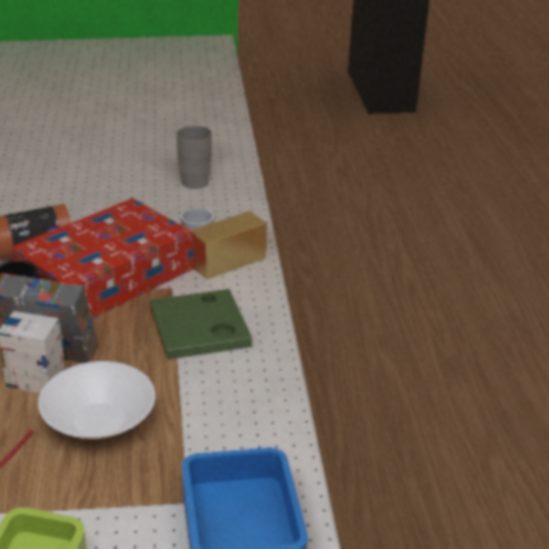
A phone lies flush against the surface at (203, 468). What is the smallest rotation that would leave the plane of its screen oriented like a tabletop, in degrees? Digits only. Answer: 90
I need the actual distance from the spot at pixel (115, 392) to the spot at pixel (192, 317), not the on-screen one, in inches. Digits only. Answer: 5.4
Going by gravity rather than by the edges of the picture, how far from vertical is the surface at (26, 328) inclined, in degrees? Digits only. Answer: 89
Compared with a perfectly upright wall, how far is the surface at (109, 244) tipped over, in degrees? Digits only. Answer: 90
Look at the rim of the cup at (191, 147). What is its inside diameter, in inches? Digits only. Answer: 1.7
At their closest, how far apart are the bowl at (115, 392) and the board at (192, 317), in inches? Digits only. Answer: 2.3
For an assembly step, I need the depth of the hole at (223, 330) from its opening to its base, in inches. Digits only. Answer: 0.3
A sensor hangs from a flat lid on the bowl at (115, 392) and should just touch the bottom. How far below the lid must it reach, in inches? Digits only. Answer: 1.0
